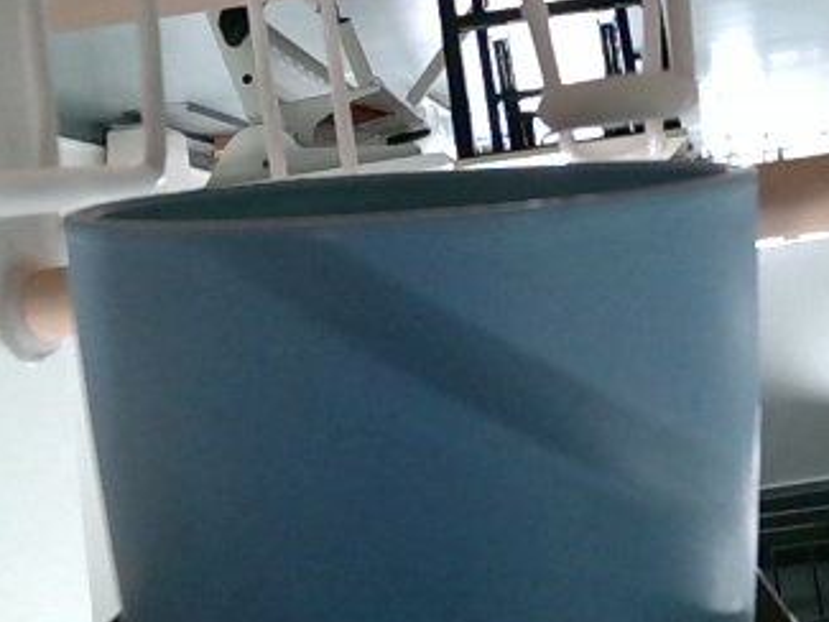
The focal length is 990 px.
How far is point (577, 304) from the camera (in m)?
0.085
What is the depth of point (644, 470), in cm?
9.0
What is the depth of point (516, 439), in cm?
8.4
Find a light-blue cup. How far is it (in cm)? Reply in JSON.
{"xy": [429, 429], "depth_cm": 8.3}
